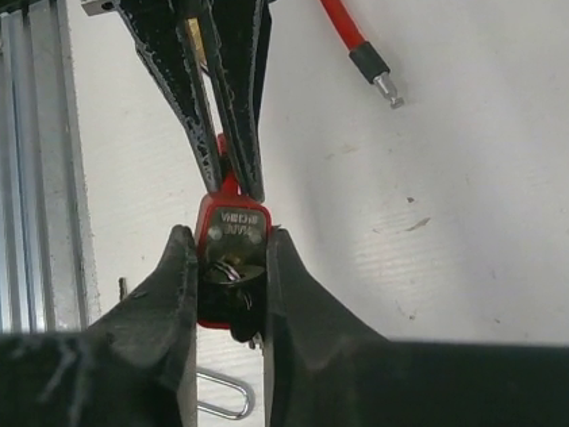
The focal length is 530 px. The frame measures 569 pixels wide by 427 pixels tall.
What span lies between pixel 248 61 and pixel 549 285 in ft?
0.802

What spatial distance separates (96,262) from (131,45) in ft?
0.578

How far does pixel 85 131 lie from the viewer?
408 mm

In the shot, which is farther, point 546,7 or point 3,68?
point 3,68

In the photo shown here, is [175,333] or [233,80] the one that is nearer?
[175,333]

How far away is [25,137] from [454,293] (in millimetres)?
354

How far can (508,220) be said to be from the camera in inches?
12.90

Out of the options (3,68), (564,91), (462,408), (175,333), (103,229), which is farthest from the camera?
(3,68)

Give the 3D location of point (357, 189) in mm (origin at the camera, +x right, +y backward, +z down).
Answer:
(47, -351, -16)

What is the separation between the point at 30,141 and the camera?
1.390ft

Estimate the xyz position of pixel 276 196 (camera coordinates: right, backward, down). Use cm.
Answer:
(-0.6, -36.3, -1.2)

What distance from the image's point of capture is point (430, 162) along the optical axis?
1.127 ft

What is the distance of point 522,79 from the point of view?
0.339 meters

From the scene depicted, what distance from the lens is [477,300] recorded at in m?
0.325

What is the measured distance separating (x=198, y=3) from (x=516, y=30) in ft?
0.891

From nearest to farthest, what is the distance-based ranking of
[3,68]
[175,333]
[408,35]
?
[175,333]
[408,35]
[3,68]

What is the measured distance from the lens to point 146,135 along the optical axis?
39.5 cm

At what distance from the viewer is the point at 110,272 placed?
0.382 m

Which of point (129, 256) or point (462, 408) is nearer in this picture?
point (462, 408)

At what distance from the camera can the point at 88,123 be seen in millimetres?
409

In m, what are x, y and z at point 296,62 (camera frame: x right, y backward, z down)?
(0.008, -0.376, -0.109)

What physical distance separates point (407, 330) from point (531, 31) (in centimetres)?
20.6

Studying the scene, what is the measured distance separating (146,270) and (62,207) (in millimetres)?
94
